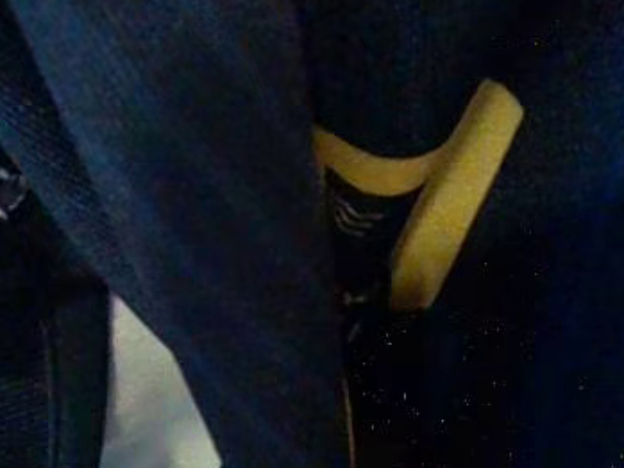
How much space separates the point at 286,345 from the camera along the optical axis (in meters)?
0.06

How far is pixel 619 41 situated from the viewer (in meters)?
0.07

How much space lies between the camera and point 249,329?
2.17 inches

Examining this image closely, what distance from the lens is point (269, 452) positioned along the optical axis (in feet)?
0.18

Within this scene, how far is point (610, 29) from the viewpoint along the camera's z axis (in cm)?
7.1

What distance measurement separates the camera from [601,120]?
0.248 feet

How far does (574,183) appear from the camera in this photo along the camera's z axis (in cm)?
7.9

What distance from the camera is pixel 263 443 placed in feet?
0.18
